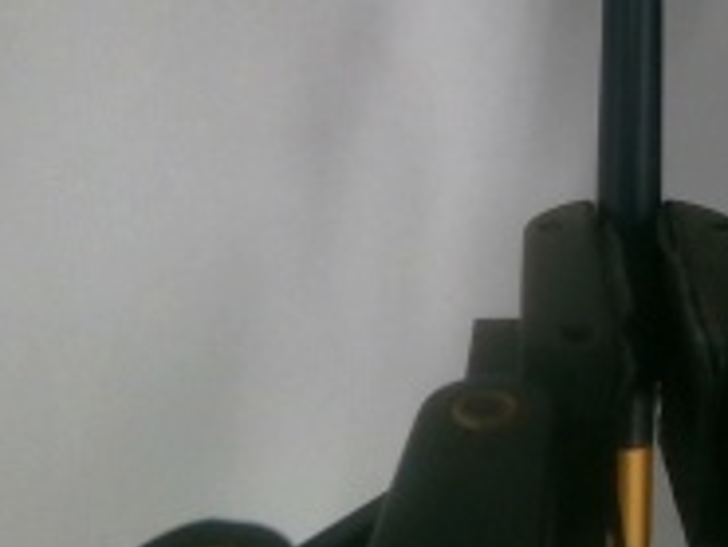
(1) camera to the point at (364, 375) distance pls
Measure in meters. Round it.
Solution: 0.16 m
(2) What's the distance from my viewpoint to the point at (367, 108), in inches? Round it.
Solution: 6 in
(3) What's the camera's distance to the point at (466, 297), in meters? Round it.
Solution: 0.16 m
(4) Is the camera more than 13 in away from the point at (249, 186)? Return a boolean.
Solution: false
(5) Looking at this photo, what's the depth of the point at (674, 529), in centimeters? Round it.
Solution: 15 cm
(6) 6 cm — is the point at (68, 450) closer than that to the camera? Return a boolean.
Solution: false
